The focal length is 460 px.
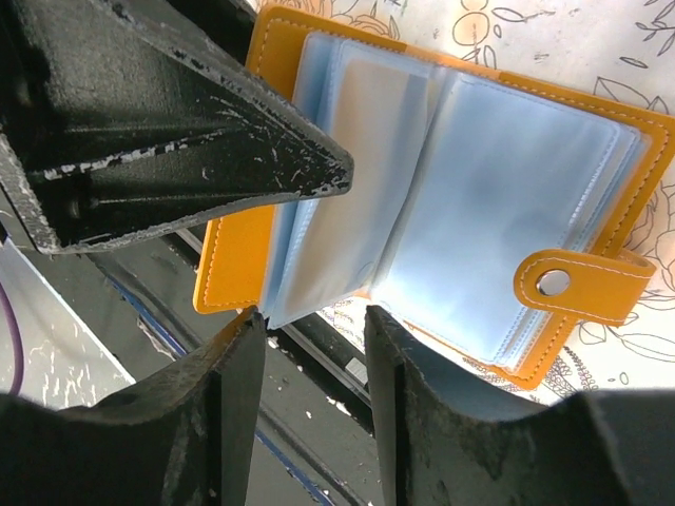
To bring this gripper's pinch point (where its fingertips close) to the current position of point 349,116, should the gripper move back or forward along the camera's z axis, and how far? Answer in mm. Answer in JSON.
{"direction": "back", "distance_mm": 20}

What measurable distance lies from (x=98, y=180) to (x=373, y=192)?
8.4 centimetres

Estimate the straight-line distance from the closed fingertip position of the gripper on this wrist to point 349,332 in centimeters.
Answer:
7.5

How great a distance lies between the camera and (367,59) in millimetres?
123

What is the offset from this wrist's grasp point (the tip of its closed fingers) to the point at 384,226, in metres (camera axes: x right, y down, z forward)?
(0.025, -0.030, 0.025)

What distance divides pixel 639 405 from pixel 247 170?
0.102 metres

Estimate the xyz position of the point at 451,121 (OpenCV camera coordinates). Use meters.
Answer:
(0.039, -0.046, 0.161)

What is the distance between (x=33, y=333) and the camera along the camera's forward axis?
15.56 inches

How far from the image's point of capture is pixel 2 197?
96 mm

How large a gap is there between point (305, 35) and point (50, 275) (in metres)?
0.325

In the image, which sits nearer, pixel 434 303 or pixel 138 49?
pixel 138 49

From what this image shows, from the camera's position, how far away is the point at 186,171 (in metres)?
0.116

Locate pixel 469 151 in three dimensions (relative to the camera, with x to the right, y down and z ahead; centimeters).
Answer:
(4.6, -3.5, 16.0)

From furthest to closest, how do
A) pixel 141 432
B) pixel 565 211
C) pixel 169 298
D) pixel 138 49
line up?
pixel 169 298, pixel 565 211, pixel 138 49, pixel 141 432

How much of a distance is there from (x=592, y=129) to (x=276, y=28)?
9.8 centimetres

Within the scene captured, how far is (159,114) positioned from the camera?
4.12 inches

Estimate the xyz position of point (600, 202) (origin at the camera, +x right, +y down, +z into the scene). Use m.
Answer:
(0.082, -0.016, 0.146)

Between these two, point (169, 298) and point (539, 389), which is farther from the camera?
point (169, 298)

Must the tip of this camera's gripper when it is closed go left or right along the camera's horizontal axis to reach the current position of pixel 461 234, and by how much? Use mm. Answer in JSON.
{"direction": "right", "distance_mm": 53}

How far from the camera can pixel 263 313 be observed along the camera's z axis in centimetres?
14.0

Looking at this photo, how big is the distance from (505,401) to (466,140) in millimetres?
109

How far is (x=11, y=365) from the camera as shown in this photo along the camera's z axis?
0.443 m

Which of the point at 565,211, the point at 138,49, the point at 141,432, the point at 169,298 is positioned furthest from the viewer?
the point at 169,298

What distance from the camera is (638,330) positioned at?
0.159 meters

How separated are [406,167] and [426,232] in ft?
0.089

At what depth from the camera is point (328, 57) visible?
0.393 ft
